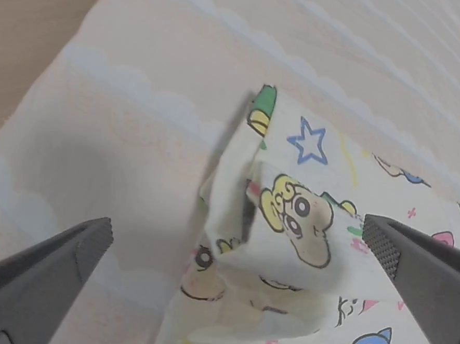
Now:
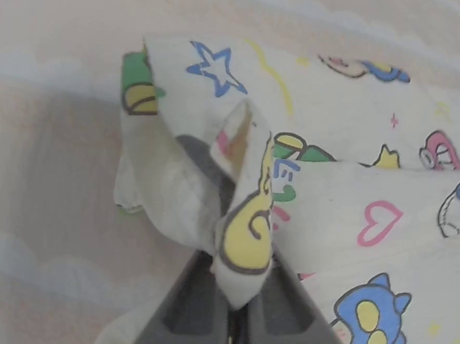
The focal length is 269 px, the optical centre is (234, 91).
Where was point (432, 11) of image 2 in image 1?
[444, 130]
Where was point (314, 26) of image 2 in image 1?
[361, 125]
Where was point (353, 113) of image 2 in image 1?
[381, 202]
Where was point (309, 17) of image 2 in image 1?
[359, 117]
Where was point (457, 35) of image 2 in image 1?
[459, 154]
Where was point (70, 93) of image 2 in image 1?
[177, 127]
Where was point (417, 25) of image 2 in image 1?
[431, 140]
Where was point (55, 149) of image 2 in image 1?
[156, 173]
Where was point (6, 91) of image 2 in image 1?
[114, 104]
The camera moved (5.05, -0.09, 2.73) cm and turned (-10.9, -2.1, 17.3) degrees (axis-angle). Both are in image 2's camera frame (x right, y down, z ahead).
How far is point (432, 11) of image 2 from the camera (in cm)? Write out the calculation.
In image 1: (444, 130)
Lens distortion: too large to triangulate
Depth by eye ≈ 19.7 cm
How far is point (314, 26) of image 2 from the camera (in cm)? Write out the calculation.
In image 1: (361, 125)
Lens distortion: too large to triangulate
Depth by eye ≈ 15.3 cm
